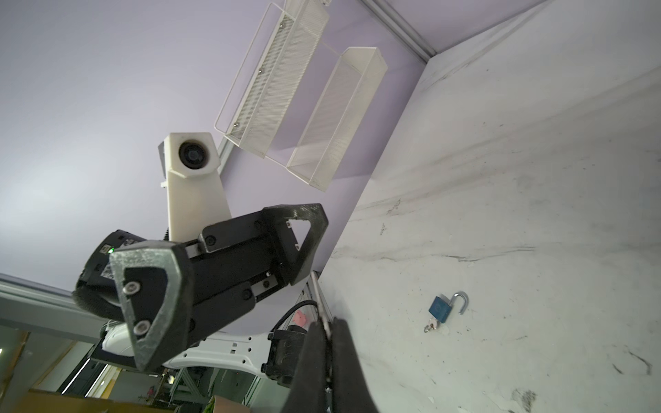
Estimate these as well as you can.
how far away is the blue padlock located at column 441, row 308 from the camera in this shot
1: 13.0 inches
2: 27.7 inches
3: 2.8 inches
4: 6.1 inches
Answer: 1
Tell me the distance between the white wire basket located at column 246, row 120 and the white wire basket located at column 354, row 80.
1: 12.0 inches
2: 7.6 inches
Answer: 1
